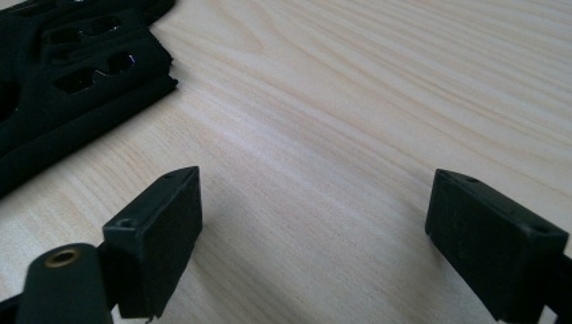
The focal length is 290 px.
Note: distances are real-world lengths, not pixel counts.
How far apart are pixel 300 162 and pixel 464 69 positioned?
96 millimetres

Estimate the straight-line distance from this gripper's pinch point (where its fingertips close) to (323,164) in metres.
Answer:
0.008

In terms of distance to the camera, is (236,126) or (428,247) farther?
(236,126)

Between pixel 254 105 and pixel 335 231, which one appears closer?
pixel 335 231

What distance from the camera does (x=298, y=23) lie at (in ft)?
0.51

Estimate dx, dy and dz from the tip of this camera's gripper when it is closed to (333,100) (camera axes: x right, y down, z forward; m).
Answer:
(0.013, -0.034, 0.018)

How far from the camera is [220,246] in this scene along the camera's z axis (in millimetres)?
99

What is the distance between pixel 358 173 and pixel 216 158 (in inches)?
2.18

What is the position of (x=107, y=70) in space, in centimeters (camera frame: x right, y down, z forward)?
(-7.4, -3.8, 12.1)

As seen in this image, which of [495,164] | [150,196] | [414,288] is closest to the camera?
[150,196]

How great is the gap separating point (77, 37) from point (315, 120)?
11.4cm

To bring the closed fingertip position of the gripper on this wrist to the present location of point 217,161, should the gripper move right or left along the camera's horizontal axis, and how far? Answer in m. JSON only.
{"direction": "left", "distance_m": 0.035}

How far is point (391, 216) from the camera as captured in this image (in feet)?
0.34

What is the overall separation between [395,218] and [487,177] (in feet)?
0.14

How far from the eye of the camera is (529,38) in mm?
152

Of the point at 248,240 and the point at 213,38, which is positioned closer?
the point at 248,240

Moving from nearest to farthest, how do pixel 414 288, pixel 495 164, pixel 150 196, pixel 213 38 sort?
pixel 150 196 → pixel 414 288 → pixel 495 164 → pixel 213 38

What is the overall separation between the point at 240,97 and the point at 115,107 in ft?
0.17

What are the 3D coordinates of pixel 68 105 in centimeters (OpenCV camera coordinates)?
(-8.5, -2.2, 11.4)

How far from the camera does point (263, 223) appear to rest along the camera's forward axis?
10.3cm

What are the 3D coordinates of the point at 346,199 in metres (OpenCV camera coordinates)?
(0.022, 0.014, 0.107)

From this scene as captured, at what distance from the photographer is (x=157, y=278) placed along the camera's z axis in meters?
0.06

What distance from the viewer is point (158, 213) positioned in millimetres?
63

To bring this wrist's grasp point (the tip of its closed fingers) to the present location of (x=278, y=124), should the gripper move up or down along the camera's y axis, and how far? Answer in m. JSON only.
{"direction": "up", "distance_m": 0.022}

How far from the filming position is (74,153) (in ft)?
0.38

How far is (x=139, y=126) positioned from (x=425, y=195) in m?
0.12

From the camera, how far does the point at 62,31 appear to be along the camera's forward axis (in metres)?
0.13
